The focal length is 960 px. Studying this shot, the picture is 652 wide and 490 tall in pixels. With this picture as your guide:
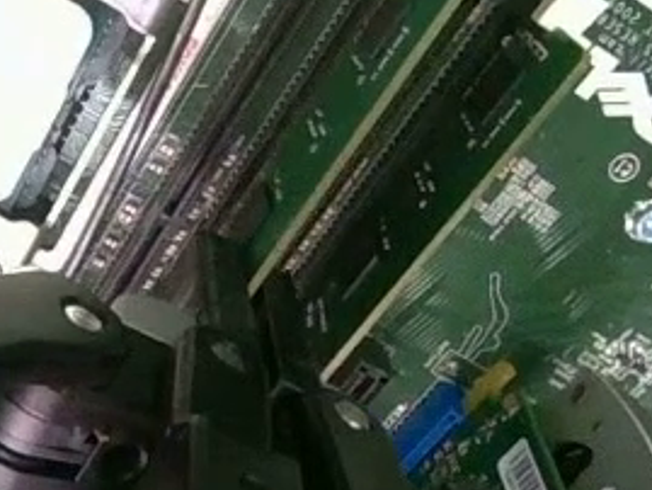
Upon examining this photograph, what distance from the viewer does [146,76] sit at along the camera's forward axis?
16.0 cm

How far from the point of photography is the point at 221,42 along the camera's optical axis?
0.16 m

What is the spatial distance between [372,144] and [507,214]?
2.9 centimetres

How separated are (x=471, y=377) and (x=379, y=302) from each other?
0.170ft

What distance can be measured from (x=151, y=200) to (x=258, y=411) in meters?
0.07

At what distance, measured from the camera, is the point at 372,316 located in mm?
152

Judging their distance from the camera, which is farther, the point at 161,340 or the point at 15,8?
the point at 15,8

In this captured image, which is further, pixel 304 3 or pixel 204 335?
pixel 304 3

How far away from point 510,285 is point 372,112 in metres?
0.05

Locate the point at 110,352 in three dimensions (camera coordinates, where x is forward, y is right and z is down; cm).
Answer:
(11.4, -2.6, 1.3)

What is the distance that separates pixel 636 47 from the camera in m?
0.17

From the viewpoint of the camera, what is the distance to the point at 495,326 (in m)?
0.19

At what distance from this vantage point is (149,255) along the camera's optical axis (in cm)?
17.8

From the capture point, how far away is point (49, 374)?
107 millimetres

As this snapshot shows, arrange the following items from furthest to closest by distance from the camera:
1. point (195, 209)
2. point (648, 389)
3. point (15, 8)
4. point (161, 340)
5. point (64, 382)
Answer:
point (648, 389), point (195, 209), point (15, 8), point (161, 340), point (64, 382)

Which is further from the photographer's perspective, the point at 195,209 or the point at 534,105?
the point at 195,209

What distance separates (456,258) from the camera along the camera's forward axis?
0.603ft

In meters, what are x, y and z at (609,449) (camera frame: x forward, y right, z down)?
(0.154, 0.043, 0.032)

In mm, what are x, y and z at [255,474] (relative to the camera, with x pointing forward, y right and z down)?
(98, -7, 24)

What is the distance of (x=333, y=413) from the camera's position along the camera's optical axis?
0.13 m

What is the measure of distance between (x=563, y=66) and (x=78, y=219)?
8.5cm

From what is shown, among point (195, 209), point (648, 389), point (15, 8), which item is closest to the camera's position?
point (15, 8)

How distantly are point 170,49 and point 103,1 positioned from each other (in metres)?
0.01
